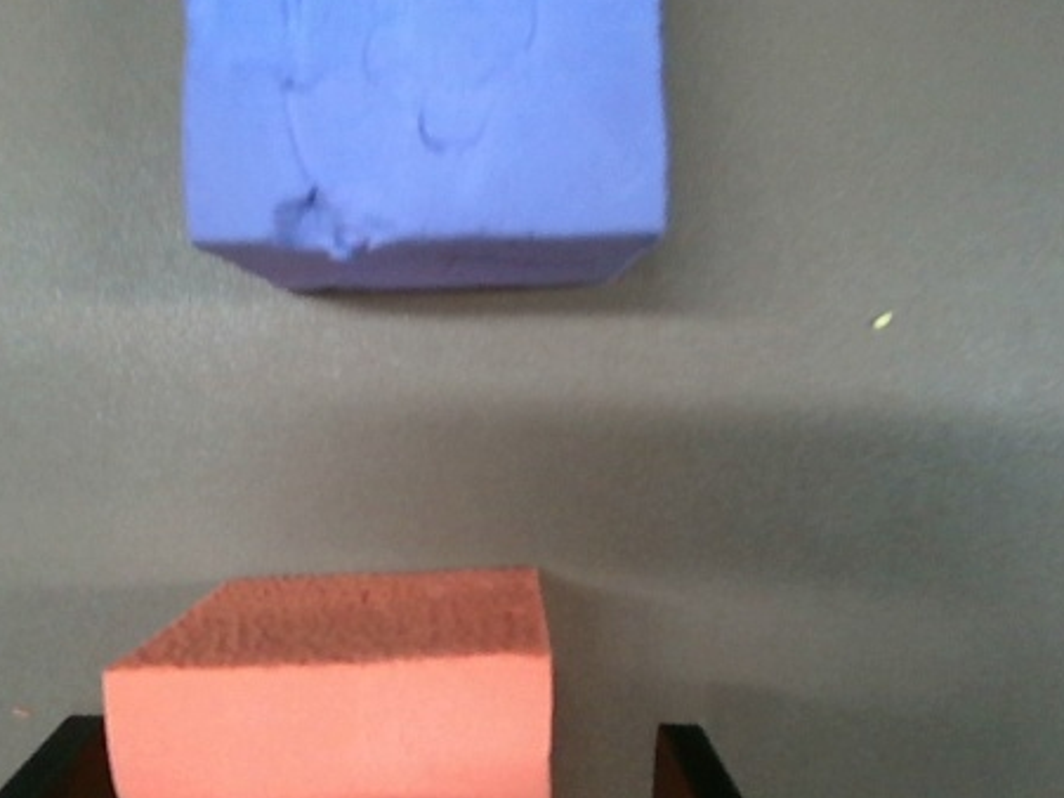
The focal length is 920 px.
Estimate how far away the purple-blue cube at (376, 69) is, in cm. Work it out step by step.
Physical span ~ 6.0 cm
Edge pixels: (184, 76), (661, 61)
Apparent span = sqrt((661 - 184)**2 + (76 - 61)**2) = 477 px
Distance from the camera = focal length * physical span / apparent span = 920 * 6.0 / 477 = 11.6 cm
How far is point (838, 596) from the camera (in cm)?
17.3
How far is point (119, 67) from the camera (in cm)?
17.6
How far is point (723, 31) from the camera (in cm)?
16.9
